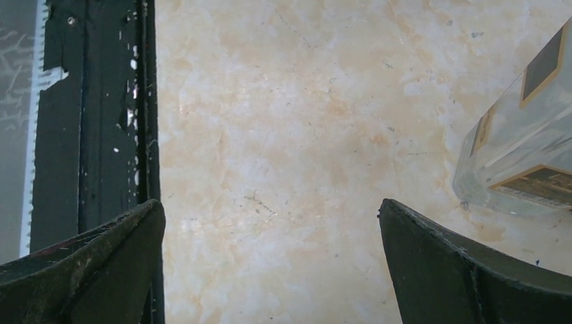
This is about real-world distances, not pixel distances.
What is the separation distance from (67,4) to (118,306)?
439 millimetres

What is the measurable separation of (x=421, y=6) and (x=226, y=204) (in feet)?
0.85

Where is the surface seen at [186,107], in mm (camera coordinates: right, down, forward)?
(-100, -55, 362)

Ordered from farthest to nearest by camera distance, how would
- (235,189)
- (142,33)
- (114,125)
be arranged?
(142,33) → (114,125) → (235,189)

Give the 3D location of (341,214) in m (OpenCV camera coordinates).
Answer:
(0.047, 0.044, 0.310)

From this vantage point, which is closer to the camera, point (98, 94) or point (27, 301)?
point (27, 301)

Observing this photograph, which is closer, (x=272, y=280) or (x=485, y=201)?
(x=485, y=201)

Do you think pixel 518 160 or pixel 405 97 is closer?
pixel 518 160

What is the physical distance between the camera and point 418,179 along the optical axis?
305mm

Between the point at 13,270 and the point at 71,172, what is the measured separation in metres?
0.32

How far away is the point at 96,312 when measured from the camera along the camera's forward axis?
3.63 inches

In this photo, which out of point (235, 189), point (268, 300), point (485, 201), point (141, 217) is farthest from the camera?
point (235, 189)

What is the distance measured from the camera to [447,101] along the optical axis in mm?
316

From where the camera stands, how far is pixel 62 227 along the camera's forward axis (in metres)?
0.35

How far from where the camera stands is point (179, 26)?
38.7cm

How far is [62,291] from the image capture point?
78 millimetres

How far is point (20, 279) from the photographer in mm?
70

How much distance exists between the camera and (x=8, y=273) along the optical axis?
75 mm

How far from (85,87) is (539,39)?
1.450 feet

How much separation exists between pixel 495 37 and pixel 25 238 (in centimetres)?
48.2

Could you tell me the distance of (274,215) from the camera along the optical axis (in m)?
0.32

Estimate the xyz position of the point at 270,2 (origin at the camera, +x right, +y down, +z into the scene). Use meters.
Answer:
(-0.016, -0.165, 0.373)

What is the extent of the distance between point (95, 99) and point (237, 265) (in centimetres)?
23.2
